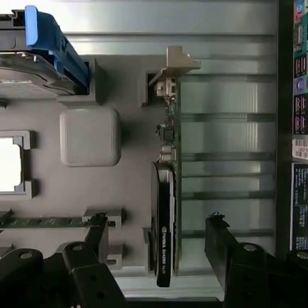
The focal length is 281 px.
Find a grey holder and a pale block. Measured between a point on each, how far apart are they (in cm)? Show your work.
Grey holder: pixel (50, 186), depth ~ 27.3 cm
Pale block: pixel (90, 136), depth ~ 13.3 cm
Offset across the image ~ 8.0 cm
Depth offset = 27.3 - 13.3 = 14.0 cm
Straight-line distance = sqrt(offset across the image**2 + depth offset**2) = sqrt(8.0**2 + 14.0**2) = 16.1 cm
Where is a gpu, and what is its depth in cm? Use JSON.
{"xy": [165, 209], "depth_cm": 20.1}
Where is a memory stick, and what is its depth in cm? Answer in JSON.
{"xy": [34, 221], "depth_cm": 26.4}
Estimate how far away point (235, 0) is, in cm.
27.3
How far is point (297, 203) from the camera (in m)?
0.27
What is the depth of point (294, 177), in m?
0.27
